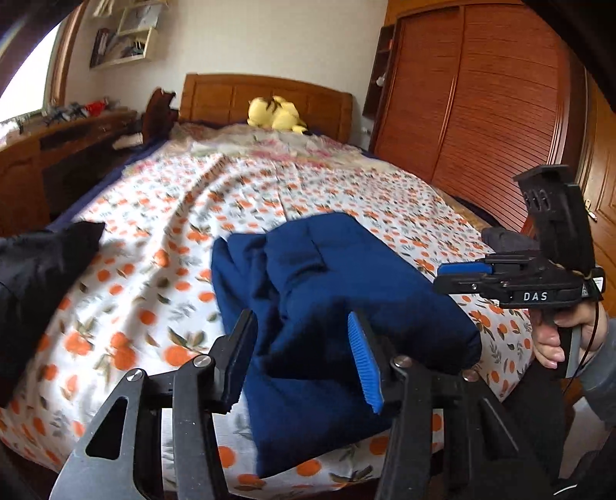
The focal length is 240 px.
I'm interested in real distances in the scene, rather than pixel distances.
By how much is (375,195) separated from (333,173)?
0.23 m

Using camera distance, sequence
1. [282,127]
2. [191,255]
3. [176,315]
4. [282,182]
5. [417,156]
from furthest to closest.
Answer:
[282,127], [417,156], [282,182], [191,255], [176,315]

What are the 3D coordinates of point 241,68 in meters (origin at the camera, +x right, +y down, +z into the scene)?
(-0.497, -1.570, 1.440)

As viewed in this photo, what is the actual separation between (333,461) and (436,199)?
0.96 m

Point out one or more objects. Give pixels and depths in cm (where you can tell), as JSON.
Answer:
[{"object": "wooden headboard", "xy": [238, 95], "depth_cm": 151.3}, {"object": "yellow plush toy", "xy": [275, 113], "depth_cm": 149.9}, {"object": "navy garment", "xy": [331, 291]}, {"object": "bed", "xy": [162, 239], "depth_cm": 32.1}, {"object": "slatted wardrobe", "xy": [481, 115], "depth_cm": 77.1}]

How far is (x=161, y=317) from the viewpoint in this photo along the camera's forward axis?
0.22 m

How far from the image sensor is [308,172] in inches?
34.02

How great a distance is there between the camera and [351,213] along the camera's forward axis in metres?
0.60

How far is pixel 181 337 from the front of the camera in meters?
0.20

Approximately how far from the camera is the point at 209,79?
1.38 meters

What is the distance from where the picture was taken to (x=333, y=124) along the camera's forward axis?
1824 millimetres

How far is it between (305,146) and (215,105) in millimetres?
848

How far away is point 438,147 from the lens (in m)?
1.11

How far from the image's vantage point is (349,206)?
63.6cm

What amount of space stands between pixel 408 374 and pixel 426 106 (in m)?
1.66

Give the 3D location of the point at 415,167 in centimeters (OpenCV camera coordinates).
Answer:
(72.4, -58.3, 131.7)

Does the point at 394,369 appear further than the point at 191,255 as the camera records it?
No

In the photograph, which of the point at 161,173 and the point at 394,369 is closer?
the point at 394,369
